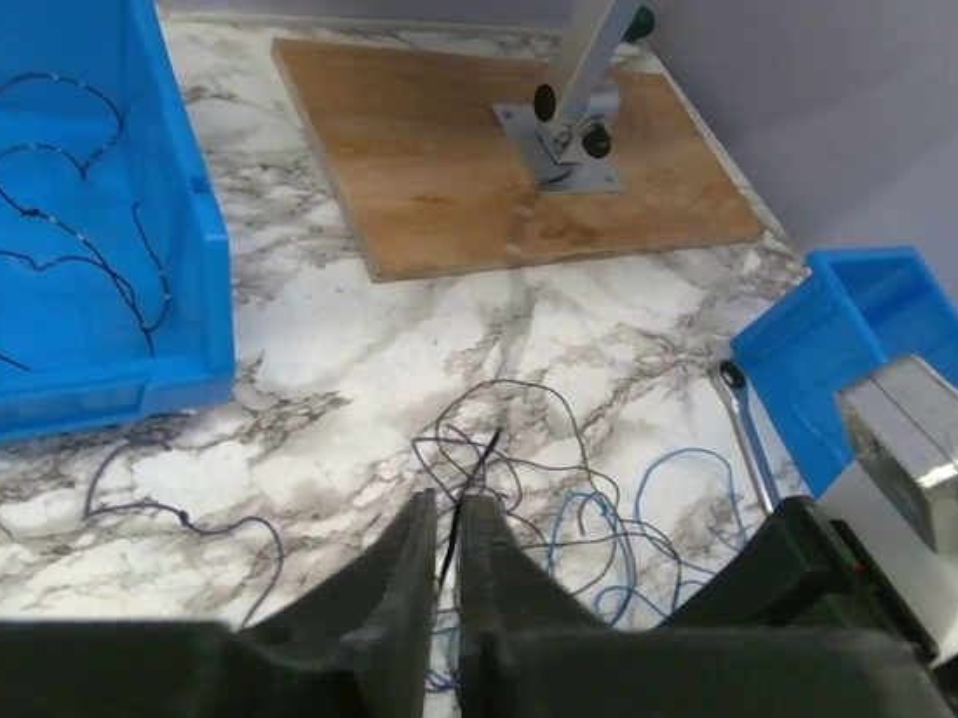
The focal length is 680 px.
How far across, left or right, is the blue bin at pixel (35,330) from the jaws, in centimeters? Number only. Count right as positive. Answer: -22.7
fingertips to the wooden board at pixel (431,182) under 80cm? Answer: Yes
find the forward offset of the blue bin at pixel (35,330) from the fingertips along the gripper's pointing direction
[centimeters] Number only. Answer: 18.3
